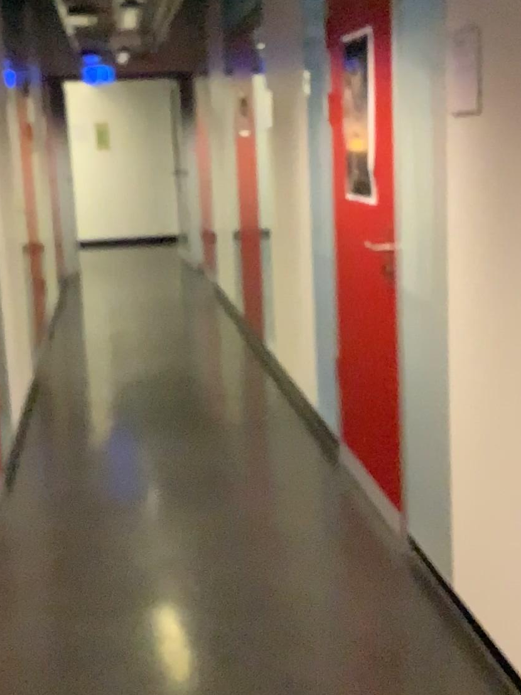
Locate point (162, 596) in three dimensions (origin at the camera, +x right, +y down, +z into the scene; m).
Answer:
(-0.32, 0.80, 3.32)

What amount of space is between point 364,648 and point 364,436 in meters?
1.21

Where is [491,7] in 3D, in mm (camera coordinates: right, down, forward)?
(567, -833, 2480)

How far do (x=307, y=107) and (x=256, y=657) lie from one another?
2745 mm

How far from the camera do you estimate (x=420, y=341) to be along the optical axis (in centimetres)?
337

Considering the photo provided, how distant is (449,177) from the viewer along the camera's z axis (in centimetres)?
285

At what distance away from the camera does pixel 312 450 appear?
4.86 m

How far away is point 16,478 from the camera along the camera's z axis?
14.5ft

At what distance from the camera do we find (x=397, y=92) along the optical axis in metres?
3.42

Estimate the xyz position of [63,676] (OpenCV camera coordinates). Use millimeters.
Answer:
(-552, 919, 2871)

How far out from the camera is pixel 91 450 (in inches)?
191

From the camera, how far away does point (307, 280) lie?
4.86 meters

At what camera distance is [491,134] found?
2.54 meters

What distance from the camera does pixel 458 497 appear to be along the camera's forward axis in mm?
3025
